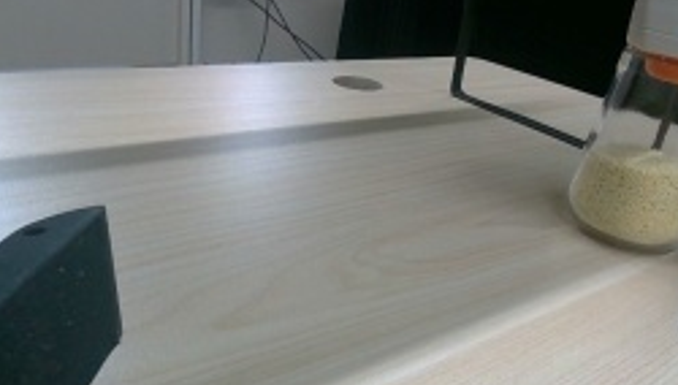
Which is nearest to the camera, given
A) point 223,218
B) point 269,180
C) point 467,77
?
point 223,218

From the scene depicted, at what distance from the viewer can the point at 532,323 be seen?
0.23 meters

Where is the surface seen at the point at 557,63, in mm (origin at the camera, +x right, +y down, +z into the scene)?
(459, -271, 1219)

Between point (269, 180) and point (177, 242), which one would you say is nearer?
point (177, 242)

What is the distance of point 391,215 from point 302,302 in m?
0.09

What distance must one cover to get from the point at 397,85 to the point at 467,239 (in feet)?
0.99

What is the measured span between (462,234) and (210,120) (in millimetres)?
200

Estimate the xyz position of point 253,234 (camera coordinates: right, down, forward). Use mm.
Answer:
(-39, 19, 268)

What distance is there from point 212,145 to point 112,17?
1300 mm

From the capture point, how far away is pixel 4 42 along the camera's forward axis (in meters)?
1.38

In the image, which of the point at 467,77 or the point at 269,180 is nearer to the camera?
the point at 269,180

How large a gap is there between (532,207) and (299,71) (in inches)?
11.77

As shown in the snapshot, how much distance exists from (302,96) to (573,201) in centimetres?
24.4

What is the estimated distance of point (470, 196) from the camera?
13.35 inches

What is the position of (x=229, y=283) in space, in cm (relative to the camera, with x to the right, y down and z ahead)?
(-4.2, 3.5, 22.9)

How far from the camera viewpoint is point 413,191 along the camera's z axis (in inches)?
13.23

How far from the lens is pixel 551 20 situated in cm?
121.6

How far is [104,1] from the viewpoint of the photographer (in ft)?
4.80

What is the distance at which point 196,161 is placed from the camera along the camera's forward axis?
33.6 cm

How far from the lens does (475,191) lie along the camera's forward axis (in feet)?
1.15

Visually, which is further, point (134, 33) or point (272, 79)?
point (134, 33)

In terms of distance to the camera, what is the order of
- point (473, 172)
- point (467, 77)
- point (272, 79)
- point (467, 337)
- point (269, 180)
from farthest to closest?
point (467, 77), point (272, 79), point (473, 172), point (269, 180), point (467, 337)

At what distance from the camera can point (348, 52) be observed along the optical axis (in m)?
1.55
